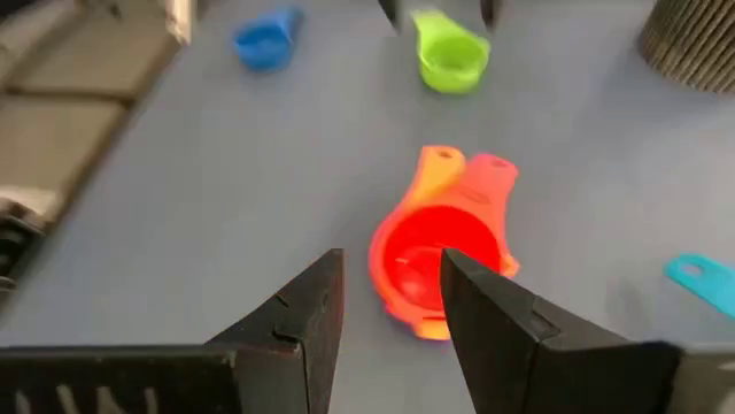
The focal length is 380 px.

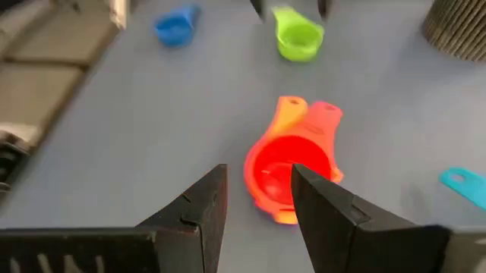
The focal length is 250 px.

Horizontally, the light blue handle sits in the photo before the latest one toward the right.
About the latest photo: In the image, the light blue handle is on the right.
